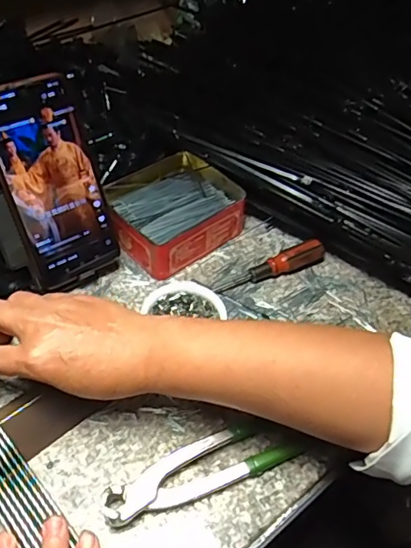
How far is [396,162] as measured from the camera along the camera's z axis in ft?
1.596

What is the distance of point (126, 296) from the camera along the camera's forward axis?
50.0 cm

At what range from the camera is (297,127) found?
52.5cm

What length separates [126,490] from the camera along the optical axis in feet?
1.210

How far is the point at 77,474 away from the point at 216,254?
9.81 inches

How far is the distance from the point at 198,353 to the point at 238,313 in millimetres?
148

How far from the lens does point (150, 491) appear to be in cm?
36.8

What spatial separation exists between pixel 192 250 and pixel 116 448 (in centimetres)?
20.1

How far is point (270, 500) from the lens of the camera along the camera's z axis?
380mm

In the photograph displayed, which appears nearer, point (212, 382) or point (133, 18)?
point (212, 382)

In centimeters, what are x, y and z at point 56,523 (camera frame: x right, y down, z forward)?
(-9.5, 15.9, 34.1)

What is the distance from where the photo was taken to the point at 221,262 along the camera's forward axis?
1.754 ft

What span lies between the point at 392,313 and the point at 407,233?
0.255 feet

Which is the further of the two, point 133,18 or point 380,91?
point 133,18

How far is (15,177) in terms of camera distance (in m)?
0.430

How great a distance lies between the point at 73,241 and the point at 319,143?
25.1cm

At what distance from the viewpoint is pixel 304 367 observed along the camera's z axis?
1.090 feet

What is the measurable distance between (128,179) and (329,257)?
221 millimetres

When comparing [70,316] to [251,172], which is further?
[251,172]

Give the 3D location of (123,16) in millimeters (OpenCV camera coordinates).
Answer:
(-107, -340, 714)

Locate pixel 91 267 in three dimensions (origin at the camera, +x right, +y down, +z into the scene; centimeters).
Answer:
(-10.4, -0.5, 49.1)

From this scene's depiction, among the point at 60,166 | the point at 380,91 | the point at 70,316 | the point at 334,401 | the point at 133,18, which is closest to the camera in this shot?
the point at 334,401

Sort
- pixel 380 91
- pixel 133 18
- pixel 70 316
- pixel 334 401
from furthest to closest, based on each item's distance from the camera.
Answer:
1. pixel 133 18
2. pixel 380 91
3. pixel 70 316
4. pixel 334 401
